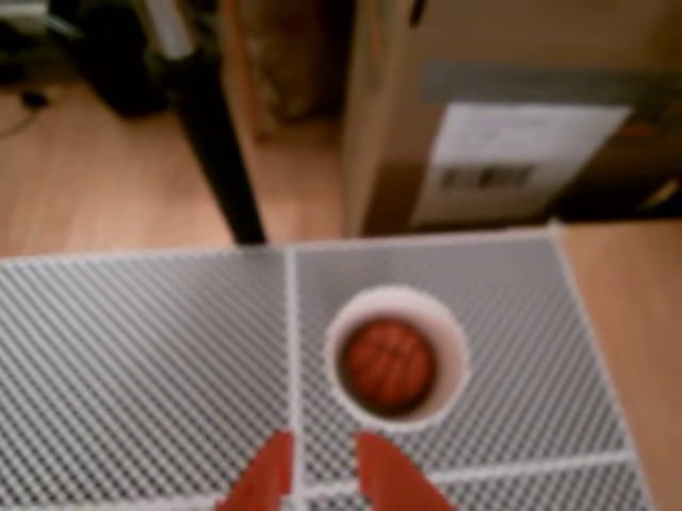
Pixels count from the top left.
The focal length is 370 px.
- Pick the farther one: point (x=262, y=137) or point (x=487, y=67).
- point (x=262, y=137)
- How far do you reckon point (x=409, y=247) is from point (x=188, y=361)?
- 24.0 centimeters
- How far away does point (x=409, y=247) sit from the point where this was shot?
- 39.0 centimeters
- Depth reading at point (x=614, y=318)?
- 37.2 centimeters
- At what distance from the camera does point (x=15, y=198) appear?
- 81.3 centimeters
